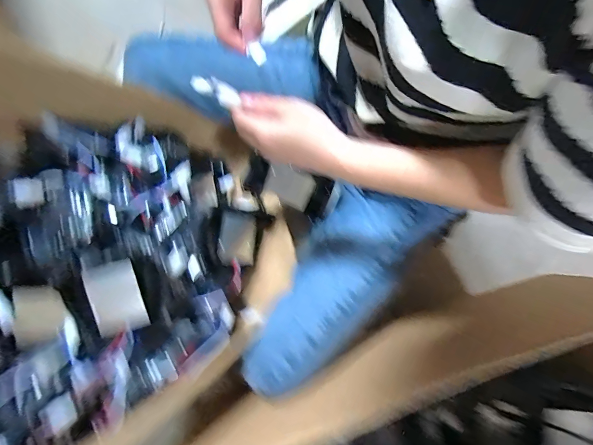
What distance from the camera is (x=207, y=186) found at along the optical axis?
0.647 m

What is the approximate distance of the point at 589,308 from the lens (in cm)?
35.0

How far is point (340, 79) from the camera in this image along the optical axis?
0.378 metres

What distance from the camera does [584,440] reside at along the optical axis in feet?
1.576

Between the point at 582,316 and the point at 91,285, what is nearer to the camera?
the point at 582,316

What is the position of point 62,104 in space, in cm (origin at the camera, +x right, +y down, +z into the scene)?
(-68.4, -34.5, 97.6)

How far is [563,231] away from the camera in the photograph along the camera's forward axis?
238 mm

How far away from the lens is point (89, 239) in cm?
46.4

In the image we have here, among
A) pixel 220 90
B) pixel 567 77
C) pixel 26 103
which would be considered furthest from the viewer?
pixel 26 103

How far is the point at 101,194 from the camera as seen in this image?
481mm

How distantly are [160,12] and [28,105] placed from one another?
21.04 inches

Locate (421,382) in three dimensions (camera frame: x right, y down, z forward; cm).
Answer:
(11.9, 15.1, 31.6)

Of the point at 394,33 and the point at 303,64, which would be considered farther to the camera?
the point at 303,64

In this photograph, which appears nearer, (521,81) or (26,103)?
(521,81)

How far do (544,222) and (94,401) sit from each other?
21.08 inches

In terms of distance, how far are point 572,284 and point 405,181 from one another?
0.948ft

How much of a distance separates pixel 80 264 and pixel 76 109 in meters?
0.845

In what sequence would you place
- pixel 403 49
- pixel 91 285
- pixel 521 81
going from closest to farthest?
pixel 521 81 → pixel 403 49 → pixel 91 285

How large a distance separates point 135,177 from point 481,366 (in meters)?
0.514

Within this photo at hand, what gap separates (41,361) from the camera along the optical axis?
48.4 centimetres

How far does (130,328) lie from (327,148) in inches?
14.52

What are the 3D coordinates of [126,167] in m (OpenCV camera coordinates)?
(-0.261, -0.085, 0.513)

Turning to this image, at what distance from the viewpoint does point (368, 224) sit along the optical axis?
17.29 inches
